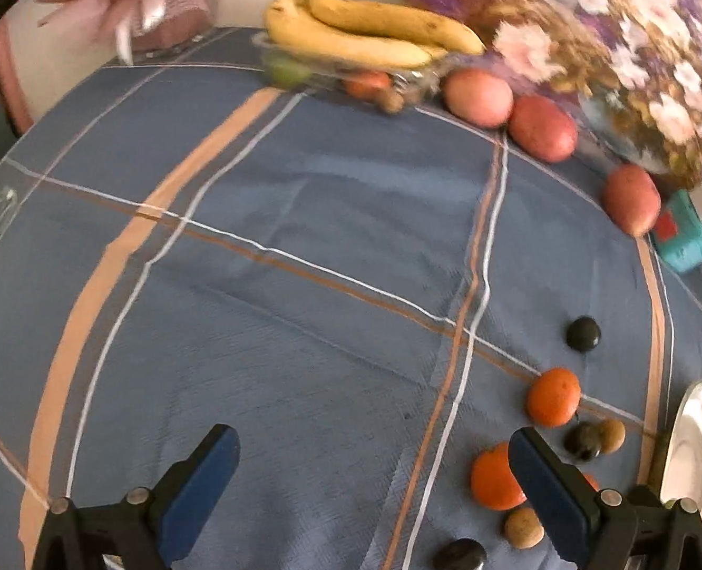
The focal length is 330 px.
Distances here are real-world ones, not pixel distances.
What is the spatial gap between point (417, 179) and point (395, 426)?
0.172m

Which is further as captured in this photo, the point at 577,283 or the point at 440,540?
the point at 577,283

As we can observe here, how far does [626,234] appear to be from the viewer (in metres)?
0.257

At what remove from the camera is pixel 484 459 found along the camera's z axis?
0.425 ft

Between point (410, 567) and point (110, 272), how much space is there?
0.802ft

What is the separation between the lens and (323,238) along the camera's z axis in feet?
0.637

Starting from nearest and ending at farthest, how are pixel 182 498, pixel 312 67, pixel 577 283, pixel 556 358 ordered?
pixel 182 498 → pixel 556 358 → pixel 577 283 → pixel 312 67

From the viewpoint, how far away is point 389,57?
0.741ft

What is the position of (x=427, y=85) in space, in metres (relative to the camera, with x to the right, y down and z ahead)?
(0.063, -0.180, 0.243)

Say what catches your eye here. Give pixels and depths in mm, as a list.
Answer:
- blue checked tablecloth (313, 277): 181 mm

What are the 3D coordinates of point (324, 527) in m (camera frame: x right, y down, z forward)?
(-0.014, 0.113, 0.121)

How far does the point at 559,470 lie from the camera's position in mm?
64

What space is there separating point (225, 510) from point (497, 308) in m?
0.193

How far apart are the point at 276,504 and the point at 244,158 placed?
0.224 m

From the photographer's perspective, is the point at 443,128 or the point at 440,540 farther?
the point at 443,128

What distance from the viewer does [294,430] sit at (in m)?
0.142

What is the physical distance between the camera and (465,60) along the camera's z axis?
11.23 inches

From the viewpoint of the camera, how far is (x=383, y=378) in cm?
16.0
